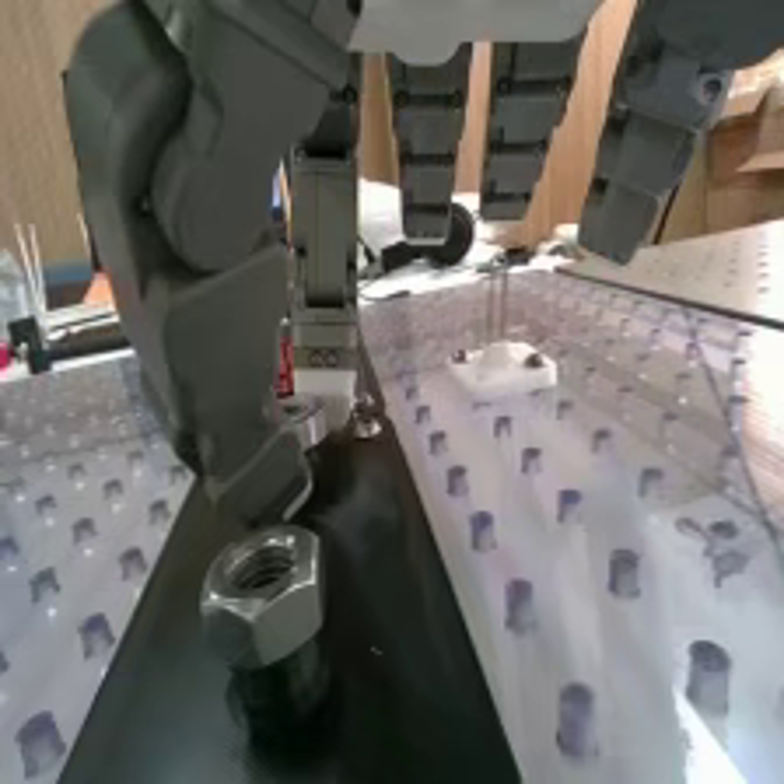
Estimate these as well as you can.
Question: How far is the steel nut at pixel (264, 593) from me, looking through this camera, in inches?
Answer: 2.9 inches

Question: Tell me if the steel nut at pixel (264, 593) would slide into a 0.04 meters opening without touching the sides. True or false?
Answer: true

